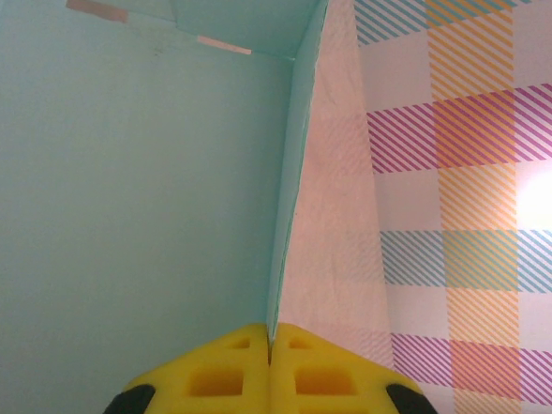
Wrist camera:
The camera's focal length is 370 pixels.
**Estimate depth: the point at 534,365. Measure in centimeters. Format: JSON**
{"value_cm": 52.0}

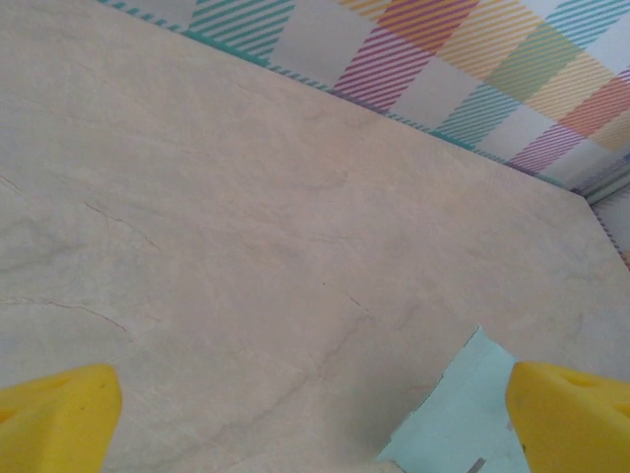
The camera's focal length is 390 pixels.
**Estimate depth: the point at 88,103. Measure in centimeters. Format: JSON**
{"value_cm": 26.8}

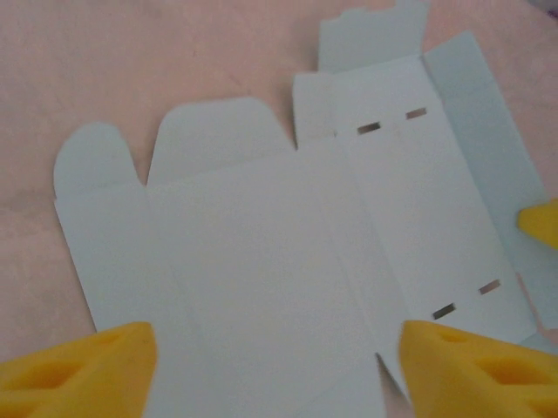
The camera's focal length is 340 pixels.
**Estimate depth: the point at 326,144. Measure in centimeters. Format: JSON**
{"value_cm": 24.3}

